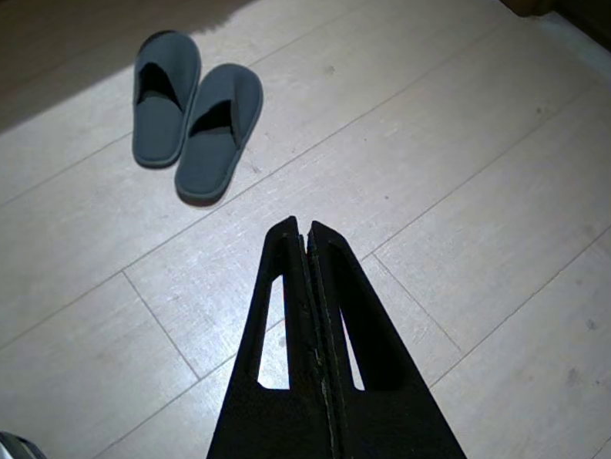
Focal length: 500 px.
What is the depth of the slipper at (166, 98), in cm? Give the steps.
Real span ≈ 9.7 cm
Endpoints: (134, 97), (192, 100)
Apparent span = √((192 − 134)² + (100 − 97)²) = 58 px
Distance = focal length × real span / apparent span = 500 × 9.7 / 58 = 83.6 cm
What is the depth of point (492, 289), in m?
0.74
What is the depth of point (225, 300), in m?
0.71
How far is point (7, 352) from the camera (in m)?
0.67
